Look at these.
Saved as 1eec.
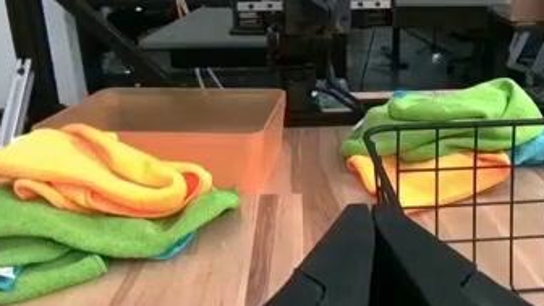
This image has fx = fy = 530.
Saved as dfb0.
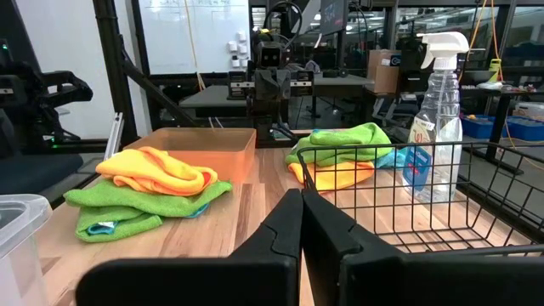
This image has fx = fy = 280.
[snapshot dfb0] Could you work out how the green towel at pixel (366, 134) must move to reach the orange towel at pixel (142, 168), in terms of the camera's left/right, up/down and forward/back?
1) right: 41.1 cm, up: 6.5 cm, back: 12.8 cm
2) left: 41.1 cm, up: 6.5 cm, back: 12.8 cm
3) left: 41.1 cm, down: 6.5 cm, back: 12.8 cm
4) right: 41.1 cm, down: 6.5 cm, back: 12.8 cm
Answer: 3) left: 41.1 cm, down: 6.5 cm, back: 12.8 cm
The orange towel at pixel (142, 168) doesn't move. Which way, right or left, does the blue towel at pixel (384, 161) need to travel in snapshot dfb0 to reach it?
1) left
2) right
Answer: 1) left
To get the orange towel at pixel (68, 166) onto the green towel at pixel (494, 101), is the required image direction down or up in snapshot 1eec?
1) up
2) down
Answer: 1) up
